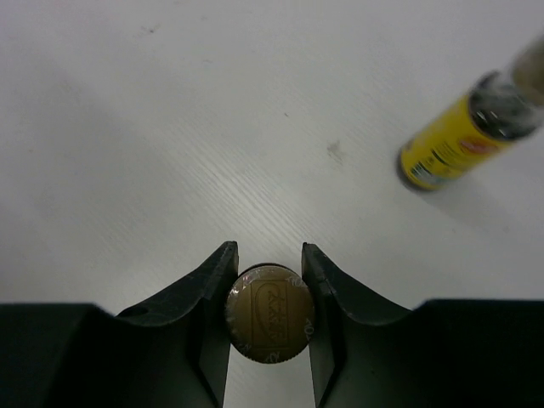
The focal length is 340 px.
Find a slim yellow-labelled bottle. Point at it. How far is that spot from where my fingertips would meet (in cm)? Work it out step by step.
Where the fingertips would meet: pixel (269, 249), depth ≈ 14.9 cm
Slim yellow-labelled bottle: pixel (270, 314), depth ≈ 9.7 cm
Ahead = object depth − fingertip depth = 9.7 − 14.9 = -5.2 cm
Right of the fingertips ≈ 0.0 cm
Down from the fingertips ≈ 1.2 cm
Straight-line distance = √(ahead² + right² + down²) = √((-5.2)² + 0.0² + 1.2²) = 5.3 cm
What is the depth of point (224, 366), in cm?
11.7
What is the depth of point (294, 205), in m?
0.258
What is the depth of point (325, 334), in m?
0.086
